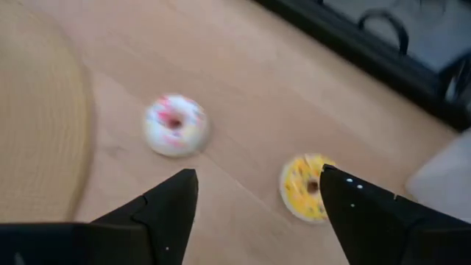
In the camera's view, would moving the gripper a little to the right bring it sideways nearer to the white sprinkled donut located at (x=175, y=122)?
no
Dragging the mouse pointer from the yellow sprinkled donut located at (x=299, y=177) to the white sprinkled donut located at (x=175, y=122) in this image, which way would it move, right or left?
left
